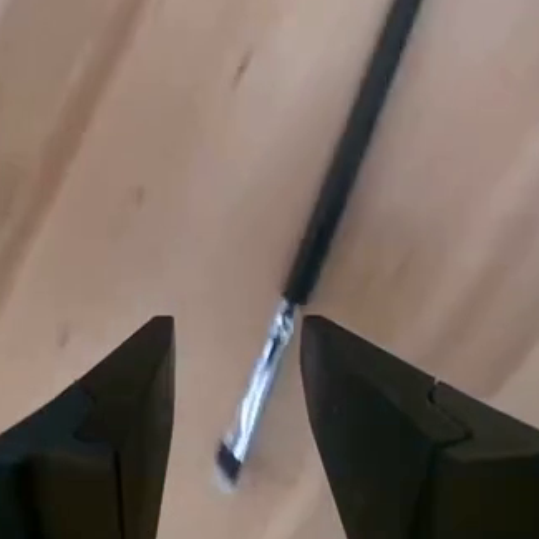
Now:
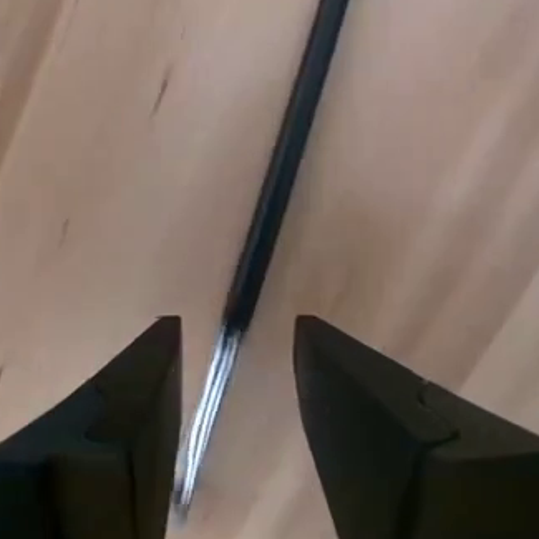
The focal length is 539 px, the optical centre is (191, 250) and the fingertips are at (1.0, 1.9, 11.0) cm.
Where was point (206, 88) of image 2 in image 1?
[280, 75]
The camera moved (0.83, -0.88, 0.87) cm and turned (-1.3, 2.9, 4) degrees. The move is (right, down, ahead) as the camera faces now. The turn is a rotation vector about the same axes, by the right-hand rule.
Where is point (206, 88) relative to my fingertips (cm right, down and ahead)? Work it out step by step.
Same point in image 1: (280, 75)
Lens distortion: small
Corrected for the turn = (280, 75) rotated by (1.3, -2.9, -4) degrees = (240, 58)
Disparity in x = 240 - 206 = 34 px
Pixels from centre = 240 - 191 = 49 px
Depth = (focal length * move right - pixels from centre * move ahead) / disparity = (539 * 0.83 - 49 * 0.87) / 34 = (447.37 - 42.63) / 34 = 404.74 / 34 = 11.9 cm
Right of the camera = (x - centre x) * depth / focal length = (206 - 191) * 11.9 / 539 = 0.3 cm
Down from the camera = (y - centre y) * depth / focal length = (88 - 250) * 11.9 / 539 = -3.6 cm
Offset = (right, down, depth) - fingertips = (0.3, -3.6, 11.9) - (1.0, 1.9, 11.0) = (-0.7, -5.5, 0.9) cm
Between the fingers? no
